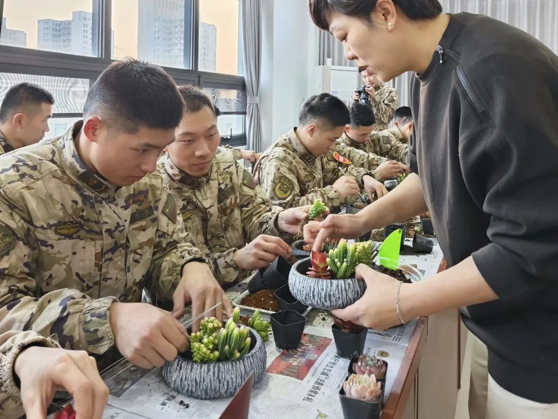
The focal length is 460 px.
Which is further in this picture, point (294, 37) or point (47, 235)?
point (294, 37)

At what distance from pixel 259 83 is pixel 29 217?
572cm

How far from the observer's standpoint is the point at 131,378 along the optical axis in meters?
1.05

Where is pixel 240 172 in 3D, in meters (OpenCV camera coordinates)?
(-0.18, -0.17, 2.17)

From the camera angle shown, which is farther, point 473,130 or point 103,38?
point 103,38

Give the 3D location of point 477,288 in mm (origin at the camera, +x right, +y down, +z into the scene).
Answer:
(400, 159, 937)

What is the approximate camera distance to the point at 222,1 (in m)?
6.00

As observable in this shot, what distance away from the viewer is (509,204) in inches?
34.9

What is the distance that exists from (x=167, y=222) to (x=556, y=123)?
3.67ft

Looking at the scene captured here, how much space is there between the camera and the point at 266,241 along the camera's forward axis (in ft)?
5.32

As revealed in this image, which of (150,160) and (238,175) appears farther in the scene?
(238,175)

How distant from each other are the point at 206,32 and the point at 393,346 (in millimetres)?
5407

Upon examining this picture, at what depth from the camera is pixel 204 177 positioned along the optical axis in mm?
1979

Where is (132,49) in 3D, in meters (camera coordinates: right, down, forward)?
(-1.50, -1.64, 4.75)

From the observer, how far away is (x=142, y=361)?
1001 mm

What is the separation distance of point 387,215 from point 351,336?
524 mm

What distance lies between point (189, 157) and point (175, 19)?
4.13 m

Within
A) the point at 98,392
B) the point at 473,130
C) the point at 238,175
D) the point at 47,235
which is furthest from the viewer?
the point at 238,175

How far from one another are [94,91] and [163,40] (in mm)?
4355

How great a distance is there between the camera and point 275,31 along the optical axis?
6.48 meters

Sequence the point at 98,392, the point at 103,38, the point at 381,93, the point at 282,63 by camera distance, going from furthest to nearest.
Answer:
the point at 282,63 > the point at 381,93 > the point at 103,38 > the point at 98,392

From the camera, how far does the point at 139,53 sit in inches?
191

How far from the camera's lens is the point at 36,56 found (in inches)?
148
